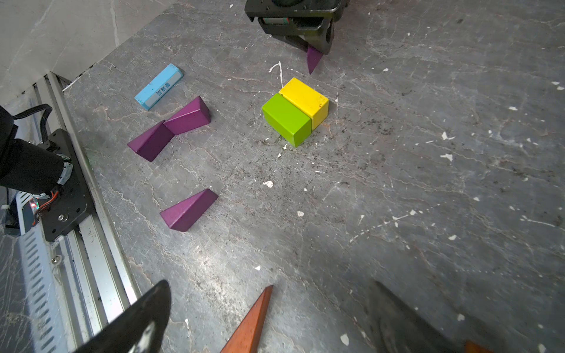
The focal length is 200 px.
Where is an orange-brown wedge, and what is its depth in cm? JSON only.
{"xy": [250, 323], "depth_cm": 16.9}
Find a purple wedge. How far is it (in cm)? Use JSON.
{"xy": [313, 60], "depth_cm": 25.7}
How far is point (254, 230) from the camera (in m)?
0.227
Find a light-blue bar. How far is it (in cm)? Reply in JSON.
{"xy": [158, 85], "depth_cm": 33.4}
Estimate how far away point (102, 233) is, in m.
0.272
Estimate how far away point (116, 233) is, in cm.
26.4
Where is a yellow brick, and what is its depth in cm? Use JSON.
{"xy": [303, 98], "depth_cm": 24.3}
